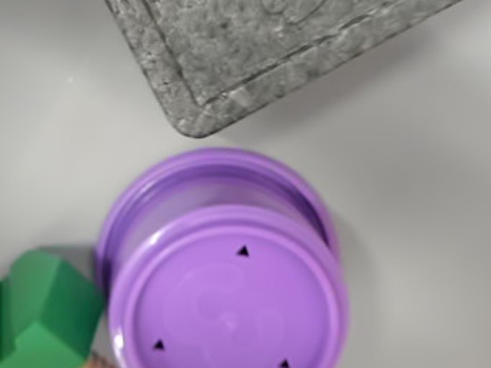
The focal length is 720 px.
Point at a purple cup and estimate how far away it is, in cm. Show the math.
Location: (221, 277)
Opposite edges: (109, 315), (339, 260)
Apparent span = √((339 − 109)² + (315 − 260)²) = 236 px
True span ≈ 4.7 cm
Depth = focal length × true span / apparent span = 720 × 4.7 / 236 = 14.3 cm
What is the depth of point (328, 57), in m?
0.138
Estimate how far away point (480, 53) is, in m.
0.165
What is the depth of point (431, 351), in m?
0.186
